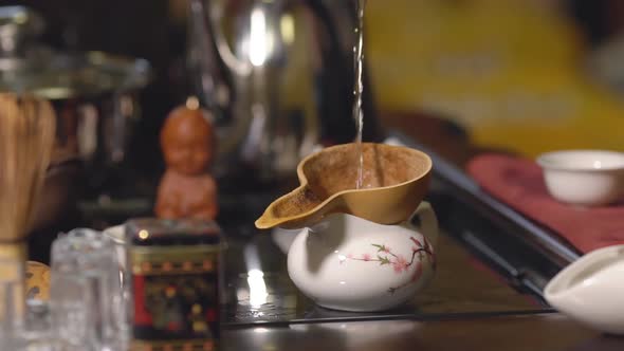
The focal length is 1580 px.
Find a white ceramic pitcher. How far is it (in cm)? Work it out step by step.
Location: (364, 260)
Edge pixels: (289, 272), (434, 250)
Size in the image = sqrt((434 - 289)**2 + (272 - 250)**2) = 147 px
Actual size ~ 8.5 cm
Distance from the camera = focal length * actual size / size in the image = 1580 * 8.5 / 147 = 91.4 cm
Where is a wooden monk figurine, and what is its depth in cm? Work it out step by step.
Location: (187, 166)
Edge pixels: (186, 217), (188, 108)
Size in the image = sqrt((188 - 186)**2 + (217 - 108)**2) = 109 px
Actual size ~ 7.6 cm
Distance from the camera = focal length * actual size / size in the image = 1580 * 7.6 / 109 = 110.2 cm
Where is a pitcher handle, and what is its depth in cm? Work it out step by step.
Location: (425, 222)
Edge pixels: (419, 205), (434, 245)
Size in the image = sqrt((434 - 419)**2 + (245 - 205)**2) = 43 px
Actual size ~ 2.7 cm
Distance from the camera = focal length * actual size / size in the image = 1580 * 2.7 / 43 = 99.2 cm
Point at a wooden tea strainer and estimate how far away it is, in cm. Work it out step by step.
Location: (341, 194)
Edge pixels: (256, 221), (432, 166)
Size in the image = sqrt((432 - 256)**2 + (221 - 166)**2) = 184 px
Actual size ~ 10.8 cm
Distance from the camera = focal length * actual size / size in the image = 1580 * 10.8 / 184 = 92.7 cm
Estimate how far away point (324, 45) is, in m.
1.36
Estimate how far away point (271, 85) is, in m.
1.35
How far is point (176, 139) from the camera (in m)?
1.09
